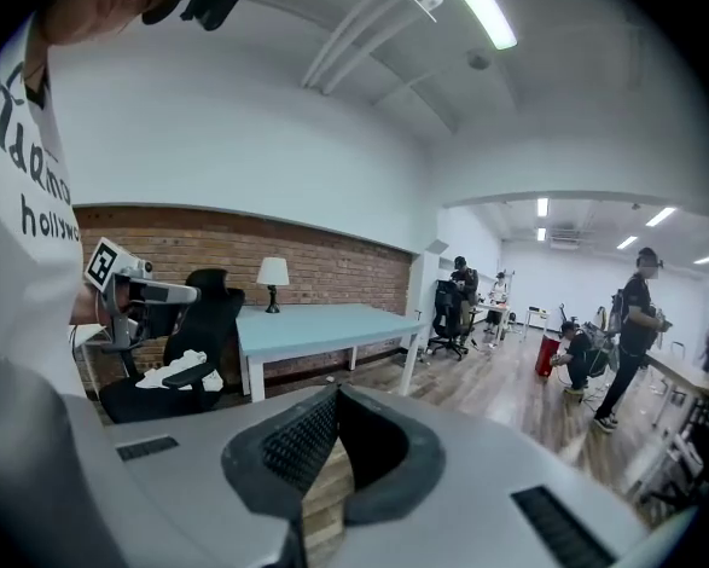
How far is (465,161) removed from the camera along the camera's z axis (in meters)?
1.98

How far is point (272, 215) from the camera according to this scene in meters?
1.20

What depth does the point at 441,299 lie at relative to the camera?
258.6 centimetres

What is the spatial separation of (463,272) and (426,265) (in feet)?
2.42

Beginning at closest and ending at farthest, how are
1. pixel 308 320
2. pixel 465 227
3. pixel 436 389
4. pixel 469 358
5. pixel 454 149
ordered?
pixel 308 320, pixel 436 389, pixel 454 149, pixel 469 358, pixel 465 227

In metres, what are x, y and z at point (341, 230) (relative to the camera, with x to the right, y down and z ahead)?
(-0.114, -0.477, 1.582)

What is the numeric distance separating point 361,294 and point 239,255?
1250 mm

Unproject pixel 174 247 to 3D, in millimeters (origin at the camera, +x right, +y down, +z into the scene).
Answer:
(-1193, -269, 890)

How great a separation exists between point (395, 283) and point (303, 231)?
1347 millimetres

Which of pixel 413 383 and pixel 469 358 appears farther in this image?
pixel 469 358

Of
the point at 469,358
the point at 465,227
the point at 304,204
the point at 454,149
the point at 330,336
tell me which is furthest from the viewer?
the point at 465,227

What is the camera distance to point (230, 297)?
37.03 inches

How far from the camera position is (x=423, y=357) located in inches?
92.63

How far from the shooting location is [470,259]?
3.68 m

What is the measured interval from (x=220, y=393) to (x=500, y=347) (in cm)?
437.0

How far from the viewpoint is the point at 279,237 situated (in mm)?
1371

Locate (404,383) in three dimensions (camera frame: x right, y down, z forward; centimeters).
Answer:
(41.3, 80.4, 134.6)

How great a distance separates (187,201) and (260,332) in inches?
38.63

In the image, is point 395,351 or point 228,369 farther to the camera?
point 395,351

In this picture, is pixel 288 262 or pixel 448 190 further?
pixel 448 190

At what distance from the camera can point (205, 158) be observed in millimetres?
862

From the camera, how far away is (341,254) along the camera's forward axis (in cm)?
176.3

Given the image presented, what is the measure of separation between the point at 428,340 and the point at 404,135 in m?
2.90
